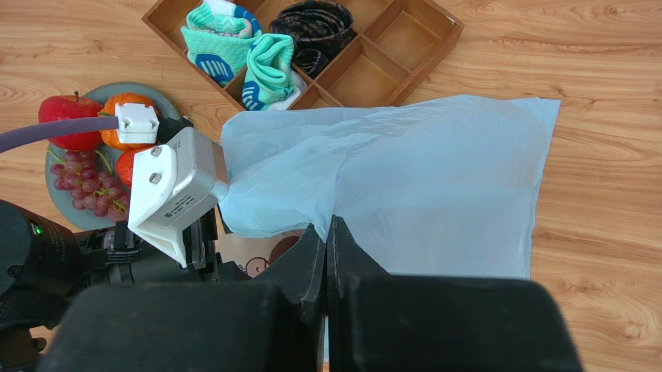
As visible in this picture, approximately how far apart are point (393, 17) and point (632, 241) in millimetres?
396

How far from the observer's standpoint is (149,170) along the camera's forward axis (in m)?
0.173

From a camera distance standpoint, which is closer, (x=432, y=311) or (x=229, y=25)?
(x=432, y=311)

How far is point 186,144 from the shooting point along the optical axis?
0.561 feet

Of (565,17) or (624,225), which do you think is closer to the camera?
(624,225)

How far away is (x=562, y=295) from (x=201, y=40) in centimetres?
52.2

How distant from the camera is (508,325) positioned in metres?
0.031

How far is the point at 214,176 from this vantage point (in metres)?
0.171

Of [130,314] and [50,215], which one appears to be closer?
[130,314]

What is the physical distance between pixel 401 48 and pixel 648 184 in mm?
336

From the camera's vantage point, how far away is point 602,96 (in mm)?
406

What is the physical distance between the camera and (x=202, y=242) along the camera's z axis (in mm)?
223

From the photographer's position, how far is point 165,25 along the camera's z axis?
1.597 ft

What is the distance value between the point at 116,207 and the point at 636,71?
2.237ft

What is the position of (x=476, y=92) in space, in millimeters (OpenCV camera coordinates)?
(194, -120, 430)

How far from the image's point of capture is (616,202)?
1.270ft

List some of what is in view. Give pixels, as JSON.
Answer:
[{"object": "red-orange fruit", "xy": [129, 165]}]

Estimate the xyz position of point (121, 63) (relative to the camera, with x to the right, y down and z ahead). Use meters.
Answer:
(-0.319, -0.189, 0.514)
